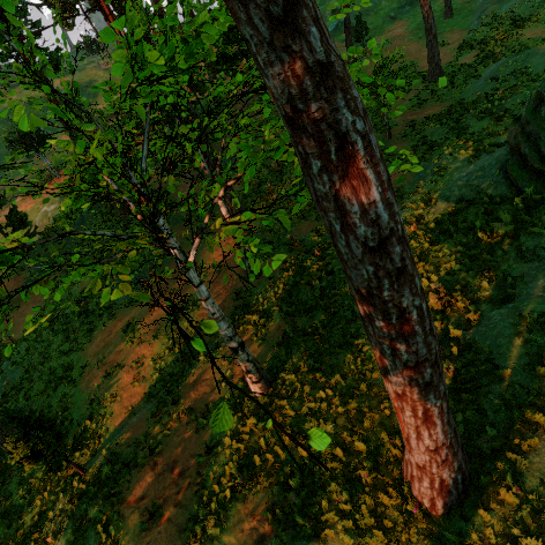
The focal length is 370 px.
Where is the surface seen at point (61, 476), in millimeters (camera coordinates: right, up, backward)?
(-8023, -7740, -14644)

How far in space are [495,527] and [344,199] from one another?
22.0 feet

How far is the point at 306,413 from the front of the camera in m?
10.3

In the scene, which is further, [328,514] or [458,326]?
[458,326]

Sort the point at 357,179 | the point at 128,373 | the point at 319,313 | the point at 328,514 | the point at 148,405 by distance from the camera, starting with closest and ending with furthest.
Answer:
the point at 357,179, the point at 328,514, the point at 319,313, the point at 148,405, the point at 128,373

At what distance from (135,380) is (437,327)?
1260cm

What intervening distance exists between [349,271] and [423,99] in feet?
82.4

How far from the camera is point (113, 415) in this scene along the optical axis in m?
15.6

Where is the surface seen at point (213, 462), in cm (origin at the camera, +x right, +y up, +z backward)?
(-165, -528, -1064)

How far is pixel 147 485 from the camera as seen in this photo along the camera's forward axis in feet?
36.7

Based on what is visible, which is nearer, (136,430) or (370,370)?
(370,370)

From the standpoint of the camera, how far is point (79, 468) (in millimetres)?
12805

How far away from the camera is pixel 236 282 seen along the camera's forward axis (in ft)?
58.7

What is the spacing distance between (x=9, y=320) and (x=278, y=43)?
22.6 ft

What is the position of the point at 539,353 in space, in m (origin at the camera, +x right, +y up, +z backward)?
(5.59, -1.68, -7.71)

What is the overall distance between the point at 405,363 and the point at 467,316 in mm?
5732

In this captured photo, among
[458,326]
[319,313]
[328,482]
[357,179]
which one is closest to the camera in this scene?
[357,179]

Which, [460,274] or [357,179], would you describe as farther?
[460,274]

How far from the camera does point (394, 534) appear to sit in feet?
24.0

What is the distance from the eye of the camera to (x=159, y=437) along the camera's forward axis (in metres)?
12.4

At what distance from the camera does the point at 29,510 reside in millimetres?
14469

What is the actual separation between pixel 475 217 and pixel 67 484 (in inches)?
642

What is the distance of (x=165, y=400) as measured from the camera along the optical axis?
44.9ft
